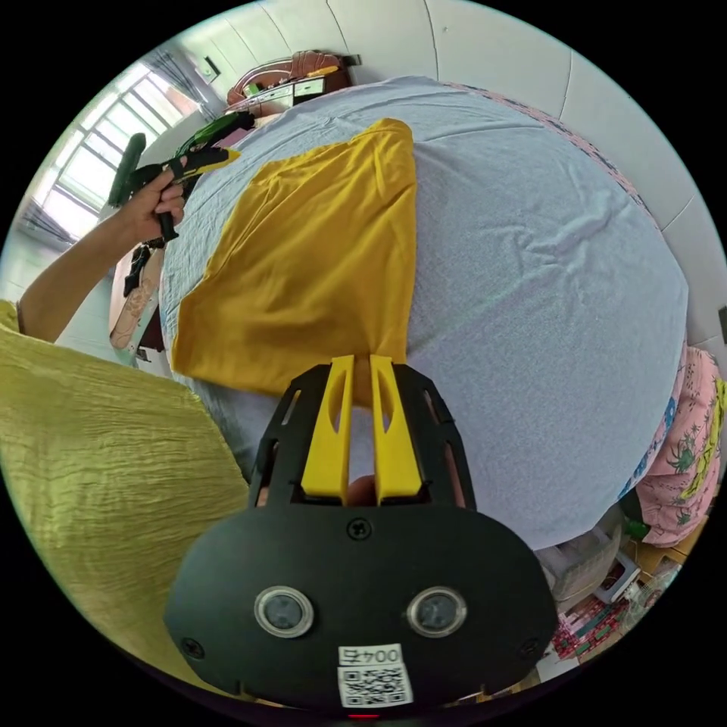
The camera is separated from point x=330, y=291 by 8.3 inches.
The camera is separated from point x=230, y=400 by 9.2 inches.
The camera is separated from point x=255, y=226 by 9.7 inches.
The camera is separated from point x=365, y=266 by 8.1 inches.
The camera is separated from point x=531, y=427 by 6.6 inches.
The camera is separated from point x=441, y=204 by 8.4 inches.
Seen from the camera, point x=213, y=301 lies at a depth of 9.2 inches.
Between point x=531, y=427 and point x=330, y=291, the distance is 9.8 inches.
